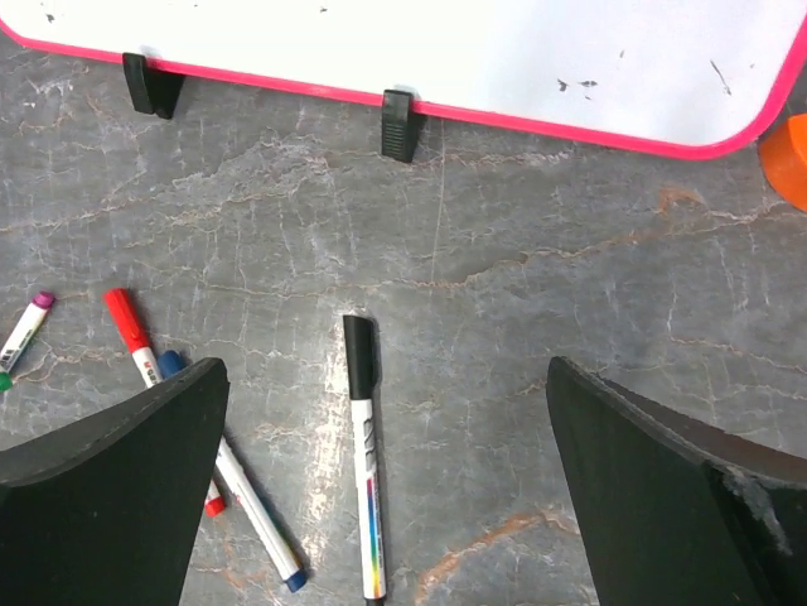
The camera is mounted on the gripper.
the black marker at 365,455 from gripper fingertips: 5 in
